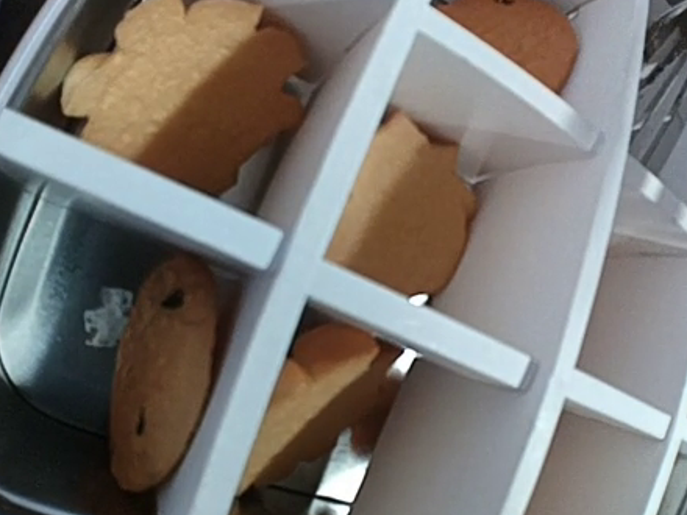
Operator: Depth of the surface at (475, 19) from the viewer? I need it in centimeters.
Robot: roughly 11.3 cm
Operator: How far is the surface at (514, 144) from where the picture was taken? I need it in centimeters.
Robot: roughly 9.7 cm
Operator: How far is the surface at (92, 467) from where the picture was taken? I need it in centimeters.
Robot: roughly 8.3 cm
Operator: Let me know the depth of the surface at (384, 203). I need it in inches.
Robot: roughly 4.2 in
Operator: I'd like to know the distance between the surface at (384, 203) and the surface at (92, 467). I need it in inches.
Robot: roughly 3.0 in
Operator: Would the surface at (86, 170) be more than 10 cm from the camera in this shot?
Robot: nope
